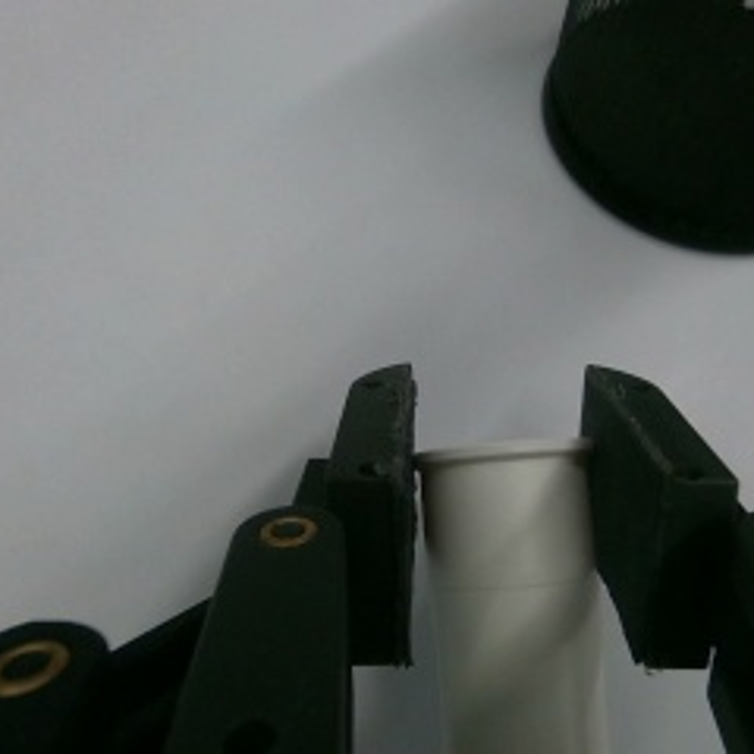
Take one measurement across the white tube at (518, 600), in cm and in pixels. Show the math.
Real span: about 2.1 cm
Edges: (437, 608), (597, 593)
Span in the image = sqrt((597 - 437)^2 + (608 - 593)^2) = 161 px
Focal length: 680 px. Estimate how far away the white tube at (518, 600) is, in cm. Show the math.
Depth = focal length * real span / span in the image = 680 * 2.1 / 161 = 8.9 cm
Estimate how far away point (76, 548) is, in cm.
12.6
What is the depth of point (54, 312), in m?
0.145
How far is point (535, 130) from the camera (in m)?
0.173
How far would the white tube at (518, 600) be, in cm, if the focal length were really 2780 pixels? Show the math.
Depth = focal length * real span / span in the image = 2780 * 2.1 / 161 = 36.3 cm
